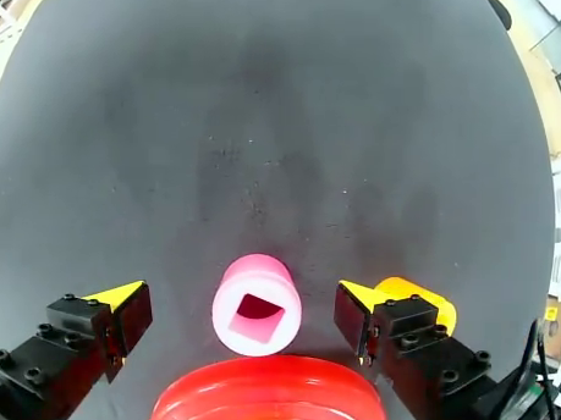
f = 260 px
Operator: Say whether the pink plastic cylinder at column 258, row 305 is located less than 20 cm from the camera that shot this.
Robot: Yes.
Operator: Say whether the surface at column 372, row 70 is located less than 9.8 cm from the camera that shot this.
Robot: No.
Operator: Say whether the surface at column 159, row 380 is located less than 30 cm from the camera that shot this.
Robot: Yes.
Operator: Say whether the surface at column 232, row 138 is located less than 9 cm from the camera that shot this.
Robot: No.
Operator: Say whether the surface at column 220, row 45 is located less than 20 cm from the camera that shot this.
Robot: Yes.
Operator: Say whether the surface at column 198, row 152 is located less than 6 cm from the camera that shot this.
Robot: No.
